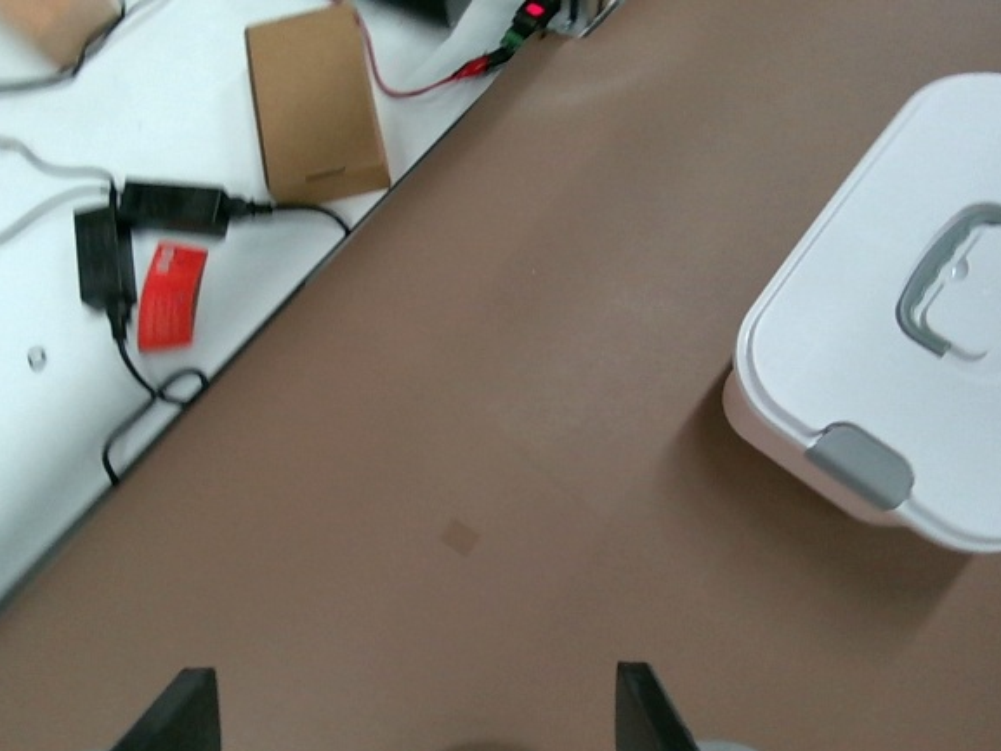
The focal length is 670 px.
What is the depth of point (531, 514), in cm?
60.8
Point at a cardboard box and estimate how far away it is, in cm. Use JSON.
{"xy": [309, 73], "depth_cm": 65.9}
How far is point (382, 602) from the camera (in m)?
0.603
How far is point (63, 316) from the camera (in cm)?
66.7
